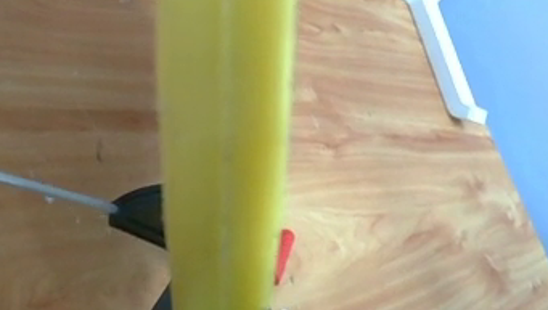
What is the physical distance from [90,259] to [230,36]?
0.967 ft

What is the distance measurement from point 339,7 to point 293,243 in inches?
12.16

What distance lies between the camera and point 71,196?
0.336 metres

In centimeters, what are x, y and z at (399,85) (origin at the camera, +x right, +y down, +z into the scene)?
(12.1, -6.7, 69.8)

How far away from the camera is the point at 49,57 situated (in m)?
0.368

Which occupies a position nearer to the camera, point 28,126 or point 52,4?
point 28,126

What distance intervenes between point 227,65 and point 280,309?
37.7 cm

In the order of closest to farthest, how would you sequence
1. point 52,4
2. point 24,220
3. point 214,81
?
point 214,81 < point 24,220 < point 52,4

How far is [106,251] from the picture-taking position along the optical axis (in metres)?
0.338

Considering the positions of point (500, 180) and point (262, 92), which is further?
point (500, 180)

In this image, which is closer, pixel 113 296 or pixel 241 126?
pixel 241 126

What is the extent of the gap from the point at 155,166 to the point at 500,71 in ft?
2.066

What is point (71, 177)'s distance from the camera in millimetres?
343

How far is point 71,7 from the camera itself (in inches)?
15.71

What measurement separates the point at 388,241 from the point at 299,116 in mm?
120

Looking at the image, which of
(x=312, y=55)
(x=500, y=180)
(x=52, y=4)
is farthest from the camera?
(x=500, y=180)

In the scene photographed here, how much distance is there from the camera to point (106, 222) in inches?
13.65

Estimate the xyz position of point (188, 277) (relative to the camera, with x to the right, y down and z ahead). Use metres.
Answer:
(-0.008, 0.011, 0.062)

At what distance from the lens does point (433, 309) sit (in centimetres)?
55.3

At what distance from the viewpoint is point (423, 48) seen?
0.789m

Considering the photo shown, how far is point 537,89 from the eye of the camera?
0.876 m

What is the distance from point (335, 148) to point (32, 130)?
271mm

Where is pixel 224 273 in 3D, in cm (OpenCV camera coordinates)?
(-0.5, 1.1, 6.2)
